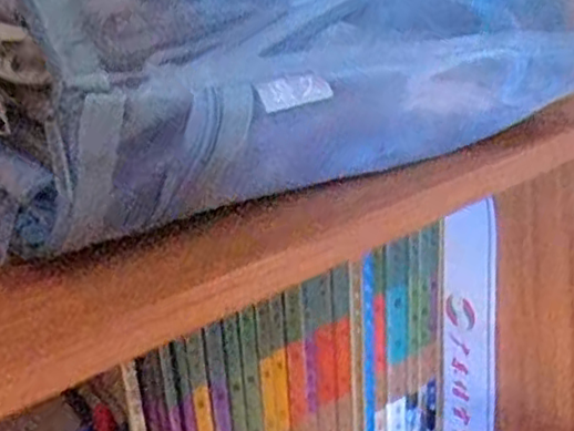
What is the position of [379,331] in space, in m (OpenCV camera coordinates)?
(0.052, 0.065, 0.420)

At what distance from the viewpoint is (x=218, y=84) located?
0.214 m

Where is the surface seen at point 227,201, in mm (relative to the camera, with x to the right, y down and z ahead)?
(-22, -5, 281)

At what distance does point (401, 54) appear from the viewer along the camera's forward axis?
261mm

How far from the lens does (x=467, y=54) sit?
11.07 inches

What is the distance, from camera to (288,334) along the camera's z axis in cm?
38.0

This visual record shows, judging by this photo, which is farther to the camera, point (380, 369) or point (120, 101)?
point (380, 369)

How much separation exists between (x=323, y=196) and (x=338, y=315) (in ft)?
0.408

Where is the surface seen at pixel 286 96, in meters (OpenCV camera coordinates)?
(0.000, -0.035, 0.223)

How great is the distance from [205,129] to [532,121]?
0.162 m

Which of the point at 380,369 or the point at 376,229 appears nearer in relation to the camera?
the point at 376,229

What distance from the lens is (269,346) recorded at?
1.225ft

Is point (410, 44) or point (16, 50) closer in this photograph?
point (16, 50)

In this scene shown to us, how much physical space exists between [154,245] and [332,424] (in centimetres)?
19.6

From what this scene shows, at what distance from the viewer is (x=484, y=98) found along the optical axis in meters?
0.299

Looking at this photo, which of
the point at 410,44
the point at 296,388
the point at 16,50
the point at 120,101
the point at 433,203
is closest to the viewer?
the point at 120,101

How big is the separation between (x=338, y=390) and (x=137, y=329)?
0.676ft

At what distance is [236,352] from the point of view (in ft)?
1.193

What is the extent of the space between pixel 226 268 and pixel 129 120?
2.41 inches

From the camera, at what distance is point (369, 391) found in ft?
1.403

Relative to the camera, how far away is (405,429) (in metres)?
0.449

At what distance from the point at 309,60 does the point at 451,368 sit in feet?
0.977

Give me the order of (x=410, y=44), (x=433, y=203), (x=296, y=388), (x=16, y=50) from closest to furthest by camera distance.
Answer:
(x=16, y=50), (x=410, y=44), (x=433, y=203), (x=296, y=388)
